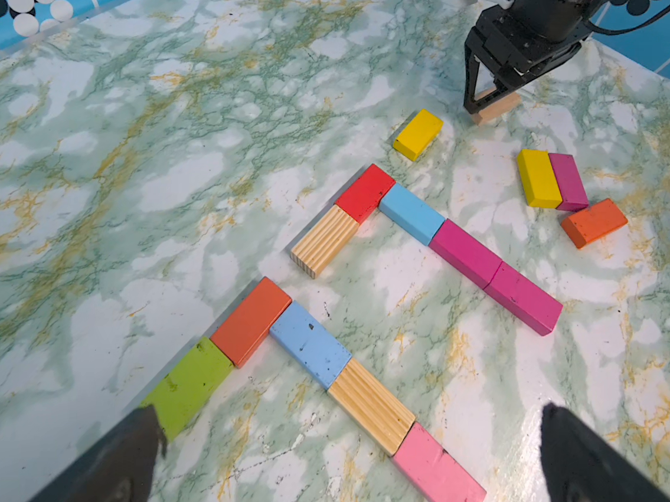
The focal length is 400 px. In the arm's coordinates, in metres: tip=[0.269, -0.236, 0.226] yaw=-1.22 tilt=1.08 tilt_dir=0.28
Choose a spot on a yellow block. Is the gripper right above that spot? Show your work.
Yellow block: pixel (537, 175)
Spot straight below the gripper: (301, 473)
Offset right in the image ≈ 0.230 m
Offset up in the image ≈ 0.246 m
Image right, in the arm's axes = (cos(yaw), sin(yaw)) = (cos(-1.22), sin(-1.22)) = (0.344, -0.939)
Image up, in the arm's axes = (-sin(yaw), cos(yaw)) = (0.939, 0.344)
Move = offset right · image right + offset up · image up = 0.230 · (0.344, -0.939) + 0.246 · (0.939, 0.344) = (0.310, -0.131) m
Goal = tip + move = (0.269, -0.236) + (0.310, -0.131) = (0.579, -0.367) m
Length of the move = √(0.310² + (-0.131)²) = 0.337 m
Lined up (within 0.02 m)? 0.337 ≥ 0.02, so no
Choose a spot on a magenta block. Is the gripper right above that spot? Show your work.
Magenta block: pixel (513, 291)
Spot straight below the gripper: (301, 473)
Offset right in the image ≈ 0.176 m
Offset up in the image ≈ 0.125 m
Image right, in the arm's axes = (cos(yaw), sin(yaw)) = (cos(-1.22), sin(-1.22)) = (0.344, -0.939)
Image up, in the arm's axes = (-sin(yaw), cos(yaw)) = (0.939, 0.344)
Move = offset right · image right + offset up · image up = 0.176 · (0.344, -0.939) + 0.125 · (0.939, 0.344) = (0.178, -0.122) m
Goal = tip + move = (0.269, -0.236) + (0.178, -0.122) = (0.447, -0.358) m
Length of the move = √(0.178² + (-0.122)²) = 0.216 m
Lined up (within 0.02 m)? 0.216 ≥ 0.02, so no
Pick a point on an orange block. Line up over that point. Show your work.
Orange block: pixel (596, 222)
Spot straight below the gripper: (301, 473)
Offset right in the image ≈ 0.280 m
Offset up in the image ≈ 0.197 m
Image right, in the arm's axes = (cos(yaw), sin(yaw)) = (cos(-1.22), sin(-1.22)) = (0.344, -0.939)
Image up, in the arm's axes = (-sin(yaw), cos(yaw)) = (0.939, 0.344)
Move = offset right · image right + offset up · image up = 0.280 · (0.344, -0.939) + 0.197 · (0.939, 0.344) = (0.281, -0.195) m
Goal = tip + move = (0.269, -0.236) + (0.281, -0.195) = (0.550, -0.431) m
Length of the move = √(0.281² + (-0.195)²) = 0.342 m
Already lined up (within 0.02 m)? 0.342 ≥ 0.02, so no
